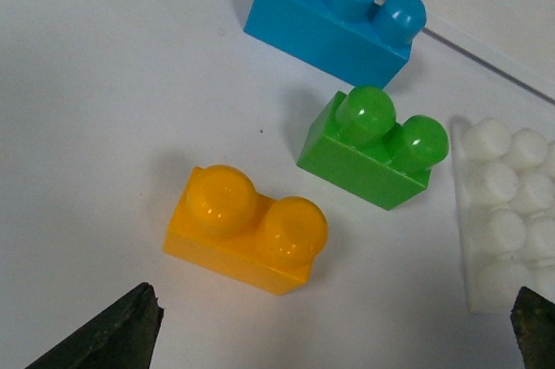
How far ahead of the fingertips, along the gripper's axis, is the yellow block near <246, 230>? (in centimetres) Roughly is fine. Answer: 7
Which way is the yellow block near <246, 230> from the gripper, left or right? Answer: left
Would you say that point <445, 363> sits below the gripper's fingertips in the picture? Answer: yes
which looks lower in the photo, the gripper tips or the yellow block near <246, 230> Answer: the gripper tips
